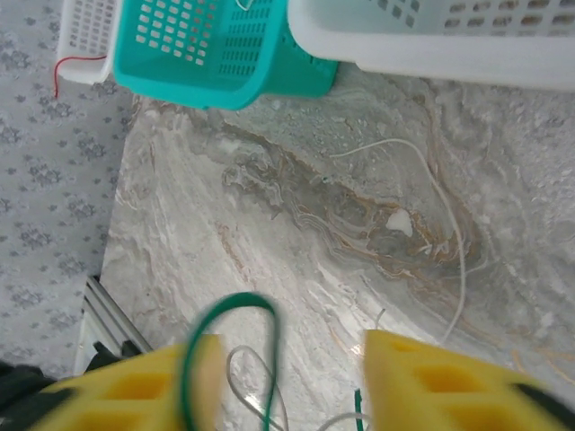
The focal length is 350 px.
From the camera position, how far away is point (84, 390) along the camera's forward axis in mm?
63

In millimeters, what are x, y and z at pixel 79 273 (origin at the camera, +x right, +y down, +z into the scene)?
(-413, 114, 687)

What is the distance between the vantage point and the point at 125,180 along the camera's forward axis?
1.956 ft

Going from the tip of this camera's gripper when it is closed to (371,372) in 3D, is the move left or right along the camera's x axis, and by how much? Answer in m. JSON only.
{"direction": "right", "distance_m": 0.018}

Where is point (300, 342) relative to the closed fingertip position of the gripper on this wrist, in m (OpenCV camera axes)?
(0.010, 0.080, 0.225)

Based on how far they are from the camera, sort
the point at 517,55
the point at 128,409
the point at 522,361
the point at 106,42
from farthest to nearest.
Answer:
the point at 106,42, the point at 522,361, the point at 517,55, the point at 128,409

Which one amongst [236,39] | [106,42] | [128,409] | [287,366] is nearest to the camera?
[128,409]

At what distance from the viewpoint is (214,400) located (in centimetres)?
7.9

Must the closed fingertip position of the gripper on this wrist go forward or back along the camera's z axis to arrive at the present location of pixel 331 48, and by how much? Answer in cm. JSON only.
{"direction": "forward", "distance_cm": 8.8}

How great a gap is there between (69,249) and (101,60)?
0.350m

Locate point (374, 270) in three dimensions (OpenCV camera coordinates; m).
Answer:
(0.066, 0.043, 0.273)

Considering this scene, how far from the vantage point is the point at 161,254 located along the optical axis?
0.499 meters

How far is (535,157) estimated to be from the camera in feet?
0.673

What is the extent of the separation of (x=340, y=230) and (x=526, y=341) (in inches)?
5.76

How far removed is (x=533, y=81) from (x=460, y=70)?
0.084 ft

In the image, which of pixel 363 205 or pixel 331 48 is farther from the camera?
pixel 363 205

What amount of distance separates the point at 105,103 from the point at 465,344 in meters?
0.668

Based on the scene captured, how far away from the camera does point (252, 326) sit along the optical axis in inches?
14.33

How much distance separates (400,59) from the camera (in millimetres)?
154

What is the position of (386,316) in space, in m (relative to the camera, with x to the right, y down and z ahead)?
(0.074, 0.076, 0.264)

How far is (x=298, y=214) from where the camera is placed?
32.8 centimetres

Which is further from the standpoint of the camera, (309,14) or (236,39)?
(236,39)

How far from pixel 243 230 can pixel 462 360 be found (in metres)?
0.321

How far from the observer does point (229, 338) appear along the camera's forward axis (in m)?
0.388

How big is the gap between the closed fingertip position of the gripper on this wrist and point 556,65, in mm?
125

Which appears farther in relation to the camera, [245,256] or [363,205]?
[245,256]

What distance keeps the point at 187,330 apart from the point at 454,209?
1.157 feet
